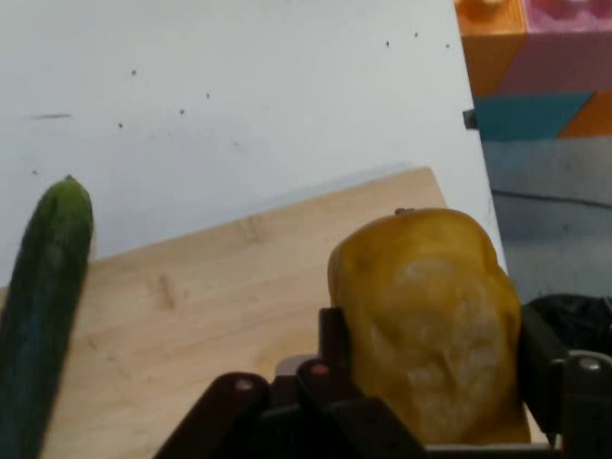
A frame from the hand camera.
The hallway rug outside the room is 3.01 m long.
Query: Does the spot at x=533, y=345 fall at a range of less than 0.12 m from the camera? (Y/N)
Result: N
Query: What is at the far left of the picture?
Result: It is a dark green cucumber.
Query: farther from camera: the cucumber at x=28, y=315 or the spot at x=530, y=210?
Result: spot at x=530, y=210
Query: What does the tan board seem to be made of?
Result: It seems to be made of wood.
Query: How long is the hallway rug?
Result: The hallway rug is 3.01 m long.
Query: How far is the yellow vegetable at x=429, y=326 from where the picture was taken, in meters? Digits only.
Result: 0.16
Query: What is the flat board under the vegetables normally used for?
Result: It is normally used as a surface for cutting food.
